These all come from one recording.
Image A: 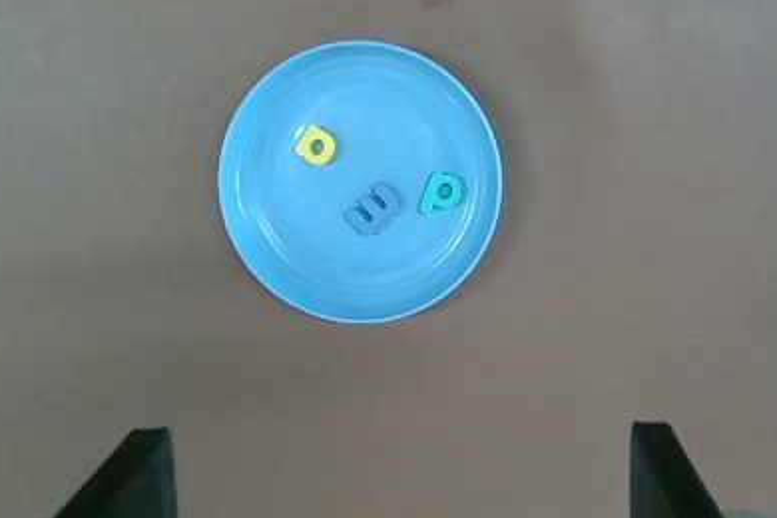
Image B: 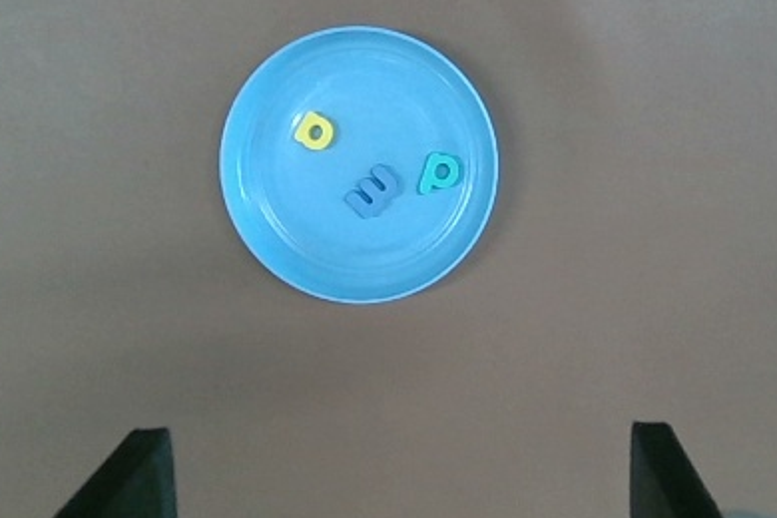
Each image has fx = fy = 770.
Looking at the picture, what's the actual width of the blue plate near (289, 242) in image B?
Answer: About 19.9 cm.
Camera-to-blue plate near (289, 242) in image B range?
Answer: The depth is 56.8 cm.
